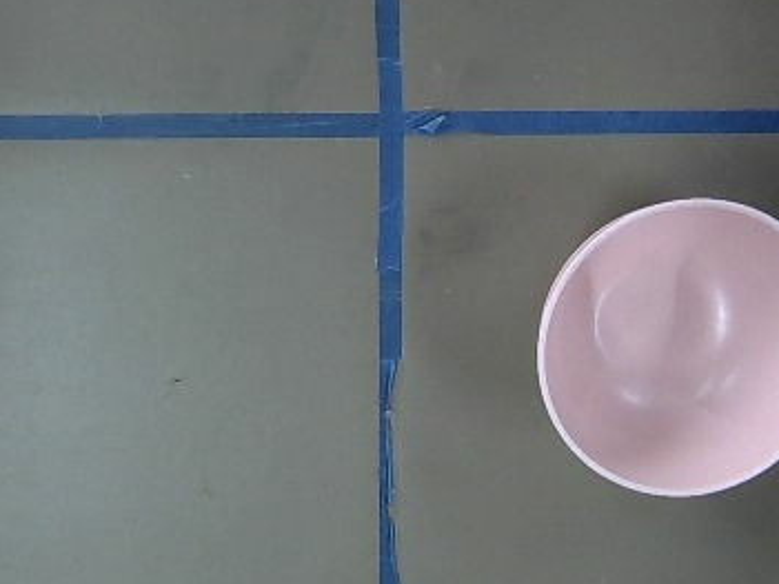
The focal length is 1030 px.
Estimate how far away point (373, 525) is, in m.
0.463
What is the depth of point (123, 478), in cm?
45.0
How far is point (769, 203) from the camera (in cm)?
44.5
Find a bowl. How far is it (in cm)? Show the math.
Pixel: (686, 338)
Edges: (689, 200), (689, 496)
Size in the image = 496 − 200 = 296 px
Actual size ≈ 11.7 cm
Depth = focal length × actual size ÷ size in the image = 1030 × 11.7 ÷ 296 = 40.7 cm
